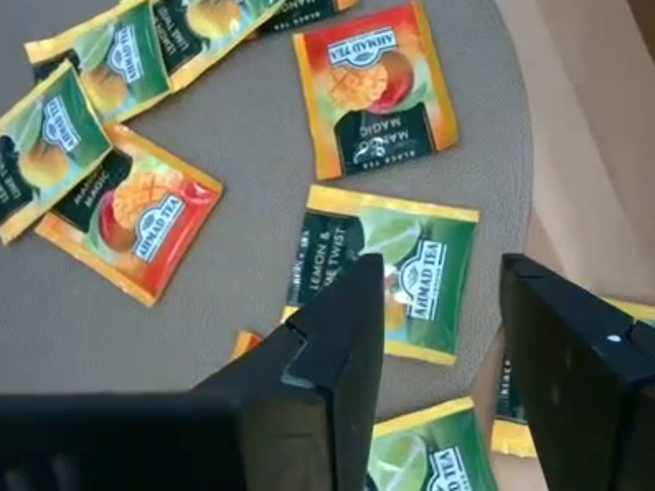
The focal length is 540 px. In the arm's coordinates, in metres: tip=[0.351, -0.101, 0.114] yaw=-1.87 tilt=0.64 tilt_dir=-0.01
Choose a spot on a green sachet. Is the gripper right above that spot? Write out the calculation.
Green sachet: pixel (429, 280)
Going straight down, the gripper lands at: (488, 308)
Error right in the picture ≈ -0.023 m
Error up in the picture ≈ 0.012 m
Picture right, in the arm's axes = (cos(yaw), sin(yaw)) = (cos(-1.87), sin(-1.87)) = (-0.295, -0.956)
Picture up, in the arm's axes = (-sin(yaw), cos(yaw)) = (0.956, -0.295)
Move = error right × picture right + error up × picture up = -0.023 × (-0.295, -0.956) + 0.012 × (0.956, -0.295) = (0.018, 0.018) m
New position = tip + move = (0.351, -0.101) + (0.018, 0.018) = (0.369, -0.083) m
Length of the move = √(0.018² + 0.018²) = 0.025 m
Lined up (within 0.02 m)? 0.025 ≥ 0.02, so no
